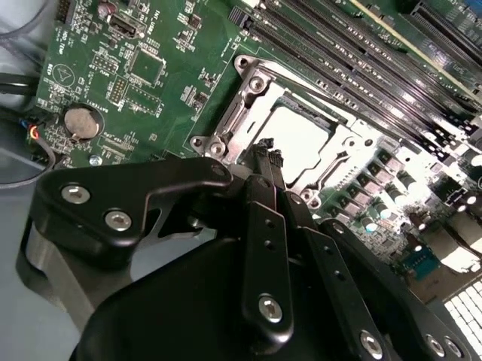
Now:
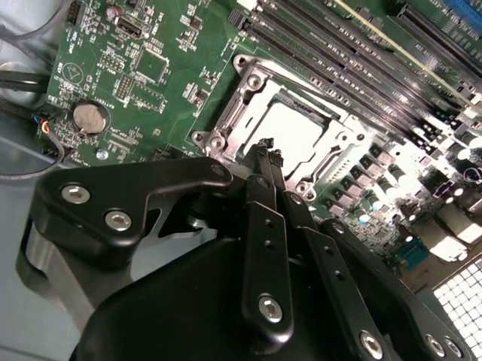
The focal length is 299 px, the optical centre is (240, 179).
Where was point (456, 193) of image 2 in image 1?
[468, 201]
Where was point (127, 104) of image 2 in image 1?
[122, 107]
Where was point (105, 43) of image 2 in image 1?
[97, 43]
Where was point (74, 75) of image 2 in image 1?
[64, 77]
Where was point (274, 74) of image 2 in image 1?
[278, 76]
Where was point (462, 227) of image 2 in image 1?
[475, 237]
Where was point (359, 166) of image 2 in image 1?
[367, 173]
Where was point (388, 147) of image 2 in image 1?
[398, 153]
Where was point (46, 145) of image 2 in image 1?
[36, 151]
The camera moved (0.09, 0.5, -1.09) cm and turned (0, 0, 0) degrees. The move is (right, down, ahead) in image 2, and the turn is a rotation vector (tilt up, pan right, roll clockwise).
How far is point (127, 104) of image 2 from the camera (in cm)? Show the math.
In image 1: (122, 107)
Lens distortion: small
Without the rotation = (122, 107) rotated by (0, 0, 0) degrees = (122, 107)
Parallax in x = 122 - 127 = -5 px, too small to triangulate
Estimated depth ≈ 19.0 cm
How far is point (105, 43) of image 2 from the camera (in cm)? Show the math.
In image 1: (97, 43)
Lens distortion: small
Without the rotation = (97, 43) rotated by (0, 0, 0) degrees = (97, 43)
Parallax in x = 97 - 105 = -8 px, too small to triangulate
Estimated depth ≈ 17.1 cm
